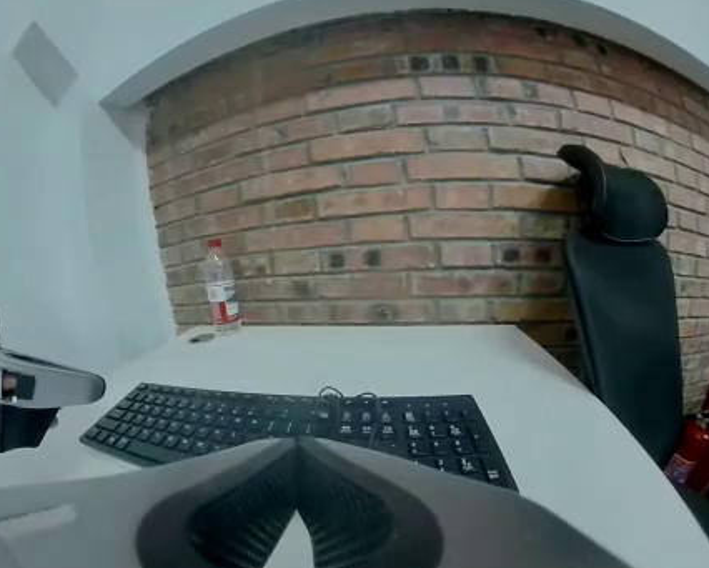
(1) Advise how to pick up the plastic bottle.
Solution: Grip it gently around the middle and keep it upright so it isn't crushed or tipped over.
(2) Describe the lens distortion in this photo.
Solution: Strong wide-angle, fisheye-like curving
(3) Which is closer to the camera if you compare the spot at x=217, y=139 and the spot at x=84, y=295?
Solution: It looks like the spot at x=84, y=295 is nearer.
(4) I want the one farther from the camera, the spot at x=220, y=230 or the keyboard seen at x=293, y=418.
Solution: The more distant is the spot at x=220, y=230.
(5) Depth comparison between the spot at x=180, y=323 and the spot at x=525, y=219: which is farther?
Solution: The spot at x=180, y=323 is more distant.
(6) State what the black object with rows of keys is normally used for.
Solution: Typing on a computer
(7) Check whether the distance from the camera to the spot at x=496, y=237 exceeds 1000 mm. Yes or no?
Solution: no
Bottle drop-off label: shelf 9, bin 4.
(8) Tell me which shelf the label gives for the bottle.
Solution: The label gives shelf 9 for the bottle.
